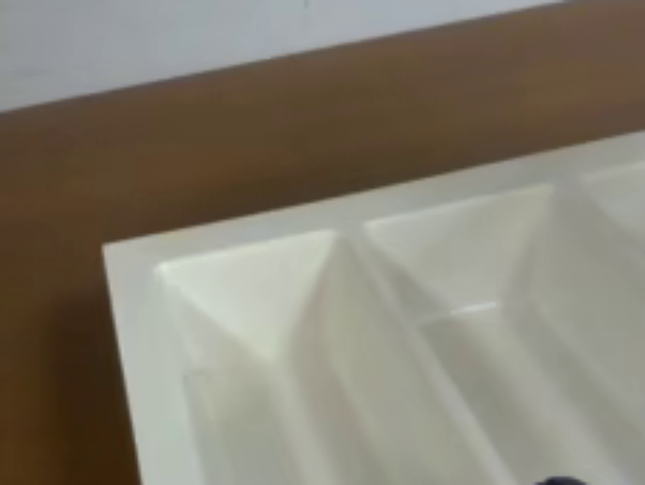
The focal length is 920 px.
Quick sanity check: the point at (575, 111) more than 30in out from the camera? no
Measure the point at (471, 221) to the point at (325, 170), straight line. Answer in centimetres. ~13.5cm
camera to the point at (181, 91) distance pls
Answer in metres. ~0.588m
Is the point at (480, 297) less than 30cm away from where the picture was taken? no
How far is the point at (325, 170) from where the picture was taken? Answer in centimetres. ~49.0cm
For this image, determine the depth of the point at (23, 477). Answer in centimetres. ~32.1cm
